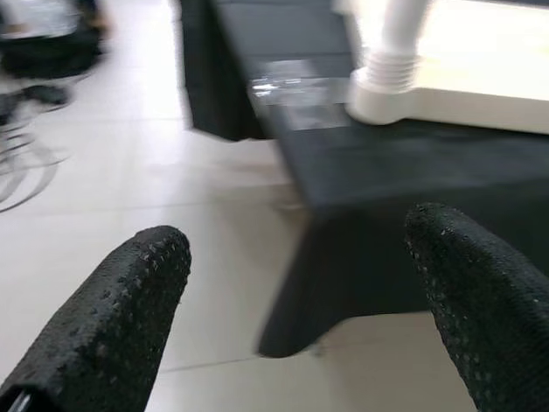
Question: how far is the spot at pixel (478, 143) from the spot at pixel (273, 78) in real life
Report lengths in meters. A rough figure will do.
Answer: Close to 0.22 m.

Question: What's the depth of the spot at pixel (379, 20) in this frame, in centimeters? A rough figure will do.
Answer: 32 cm or so.

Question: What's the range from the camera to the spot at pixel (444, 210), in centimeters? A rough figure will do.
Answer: 9 cm, roughly.

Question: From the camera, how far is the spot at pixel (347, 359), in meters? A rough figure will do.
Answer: I'd say 0.86 m.

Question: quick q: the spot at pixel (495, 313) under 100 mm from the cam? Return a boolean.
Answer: true

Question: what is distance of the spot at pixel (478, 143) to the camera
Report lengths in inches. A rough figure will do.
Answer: It's 14 in away.

